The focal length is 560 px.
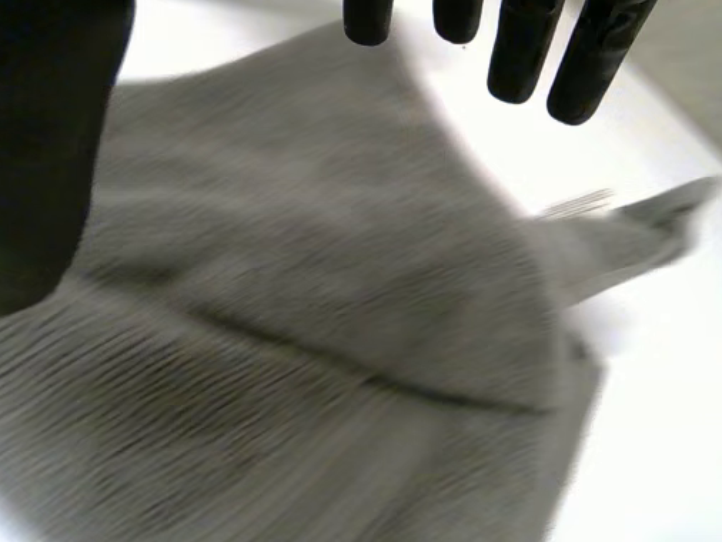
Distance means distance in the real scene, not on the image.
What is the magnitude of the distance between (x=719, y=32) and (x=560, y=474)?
1.930 ft

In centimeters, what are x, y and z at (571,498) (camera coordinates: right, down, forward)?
(12.8, 13.8, 35.1)

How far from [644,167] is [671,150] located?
8.1 cm

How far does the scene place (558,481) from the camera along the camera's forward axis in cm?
35.5

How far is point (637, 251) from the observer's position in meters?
0.477

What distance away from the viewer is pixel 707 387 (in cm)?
42.1

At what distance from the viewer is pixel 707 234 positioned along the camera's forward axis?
0.531 m

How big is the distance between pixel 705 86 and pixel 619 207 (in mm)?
303

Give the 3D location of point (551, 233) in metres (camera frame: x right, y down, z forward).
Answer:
(0.154, -0.031, 0.459)

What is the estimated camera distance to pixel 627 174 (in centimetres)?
54.3

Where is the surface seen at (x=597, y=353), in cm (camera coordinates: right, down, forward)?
(17.0, 5.9, 41.2)

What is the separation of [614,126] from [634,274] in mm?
218

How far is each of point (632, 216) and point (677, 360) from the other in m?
0.137

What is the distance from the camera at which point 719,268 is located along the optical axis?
50.2 centimetres

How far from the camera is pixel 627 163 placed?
21.97 inches

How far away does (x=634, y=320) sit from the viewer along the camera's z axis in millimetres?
438

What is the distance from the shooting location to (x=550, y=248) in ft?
1.472

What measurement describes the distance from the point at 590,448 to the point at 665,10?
0.605m
